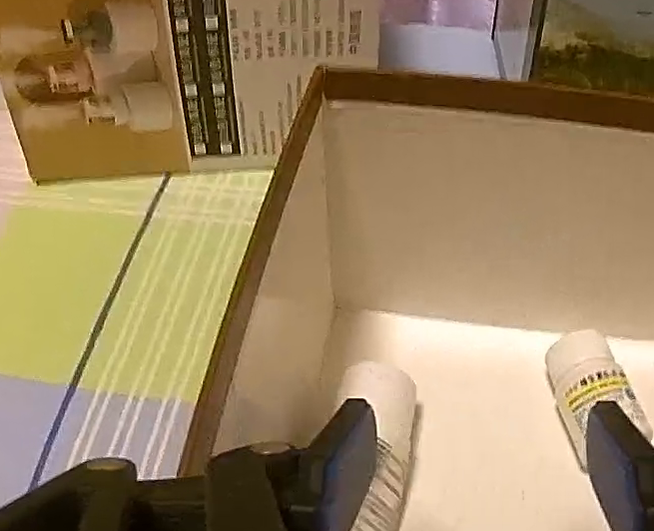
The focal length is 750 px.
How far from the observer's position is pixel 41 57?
1.033 feet

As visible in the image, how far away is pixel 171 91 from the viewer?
33.4 cm

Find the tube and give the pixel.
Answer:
(376, 479)

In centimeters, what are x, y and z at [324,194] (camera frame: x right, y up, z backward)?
(-0.1, 2.5, -26.1)

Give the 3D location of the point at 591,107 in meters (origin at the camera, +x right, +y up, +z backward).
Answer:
(0.081, 0.049, -0.217)

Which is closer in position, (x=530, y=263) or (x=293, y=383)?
(x=293, y=383)

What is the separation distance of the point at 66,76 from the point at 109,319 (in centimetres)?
11.2

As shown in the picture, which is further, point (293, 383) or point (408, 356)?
point (408, 356)

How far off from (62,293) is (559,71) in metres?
0.251

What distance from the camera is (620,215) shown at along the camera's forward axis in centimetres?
24.3

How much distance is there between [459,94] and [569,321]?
0.115 meters

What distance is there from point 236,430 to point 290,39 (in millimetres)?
200

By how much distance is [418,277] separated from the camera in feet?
0.943

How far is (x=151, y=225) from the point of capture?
1.153 ft

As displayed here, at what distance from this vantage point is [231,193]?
14.35 inches

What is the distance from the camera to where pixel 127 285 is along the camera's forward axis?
0.328 meters

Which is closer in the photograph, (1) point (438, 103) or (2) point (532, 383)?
(1) point (438, 103)

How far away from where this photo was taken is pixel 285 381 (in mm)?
222
